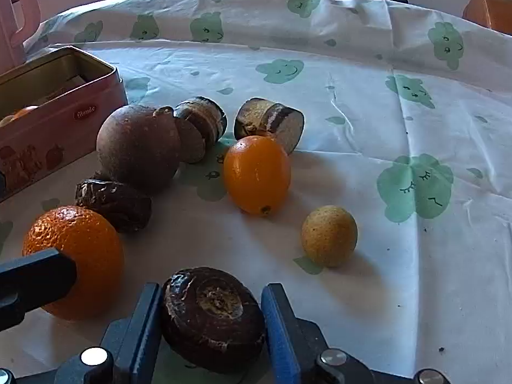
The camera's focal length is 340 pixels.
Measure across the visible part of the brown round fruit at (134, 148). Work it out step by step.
True size ≈ 4.4 cm
Endpoints: (96, 146), (180, 151)
Size in pixels = √((180 - 96)² + (151 - 146)²) = 84 px
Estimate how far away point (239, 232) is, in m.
0.16
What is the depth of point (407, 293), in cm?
12.3
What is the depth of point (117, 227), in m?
0.15
